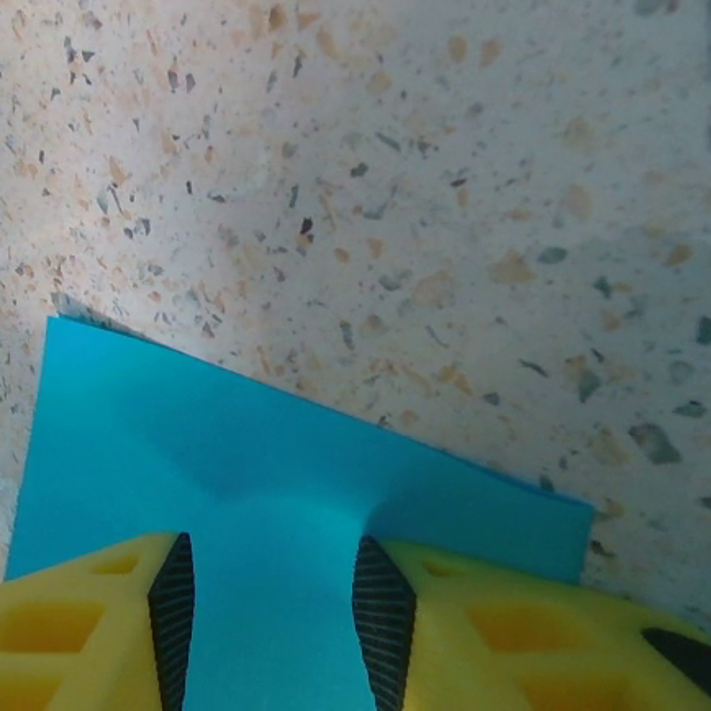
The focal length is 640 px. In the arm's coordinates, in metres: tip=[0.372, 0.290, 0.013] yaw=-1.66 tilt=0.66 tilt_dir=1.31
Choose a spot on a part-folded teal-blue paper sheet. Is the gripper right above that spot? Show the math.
Part-folded teal-blue paper sheet: at (151, 439)
Where the gripper would land: (302, 544)
Gap right in the picture ≈ -0.033 m
Gap up in the picture ≈ 0.006 m
Picture right, in the arm's axes = (cos(yaw), sin(yaw)) = (cos(-1.66), sin(-1.66)) = (-0.089, -0.996)
Picture up, in the arm's axes = (-sin(yaw), cos(yaw)) = (0.996, -0.089)
Move = gap right × picture right + gap up × picture up = -0.033 × (-0.089, -0.996) + 0.006 × (0.996, -0.089) = (0.009, 0.032) m
Goal = tip + move = (0.372, 0.290) + (0.009, 0.032) = (0.381, 0.322) m
Distance to move = √(0.009² + 0.032²) = 0.033 m
Lined up (within 0.02 m)? 0.033 ≥ 0.02, so no
